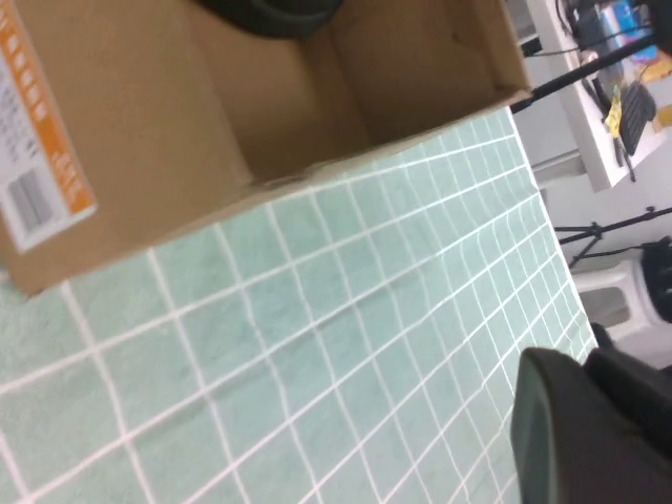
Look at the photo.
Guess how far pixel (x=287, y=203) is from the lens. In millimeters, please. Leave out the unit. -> 387
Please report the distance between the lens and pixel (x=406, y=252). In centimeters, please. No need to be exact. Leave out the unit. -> 48
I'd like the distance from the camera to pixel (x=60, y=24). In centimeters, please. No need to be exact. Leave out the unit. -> 17
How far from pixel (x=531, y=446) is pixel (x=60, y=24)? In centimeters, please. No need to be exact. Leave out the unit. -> 15
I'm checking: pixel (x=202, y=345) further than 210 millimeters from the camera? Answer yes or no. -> yes
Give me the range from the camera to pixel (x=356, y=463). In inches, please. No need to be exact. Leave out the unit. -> 15
